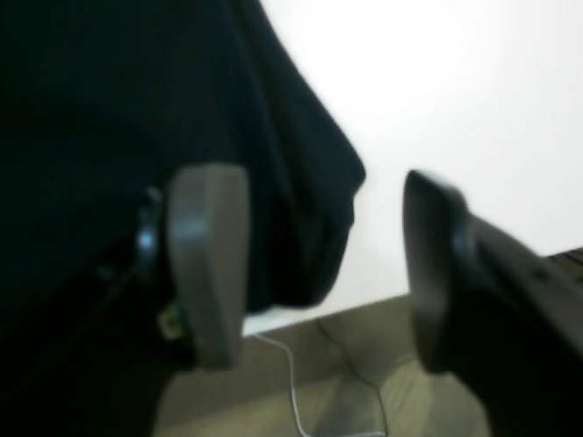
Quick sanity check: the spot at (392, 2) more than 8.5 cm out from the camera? Yes
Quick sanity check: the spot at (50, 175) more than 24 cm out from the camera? No
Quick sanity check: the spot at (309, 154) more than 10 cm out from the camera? Yes
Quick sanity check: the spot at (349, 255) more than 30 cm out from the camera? No
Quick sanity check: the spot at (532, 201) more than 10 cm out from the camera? Yes
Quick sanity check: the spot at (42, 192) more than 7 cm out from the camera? Yes
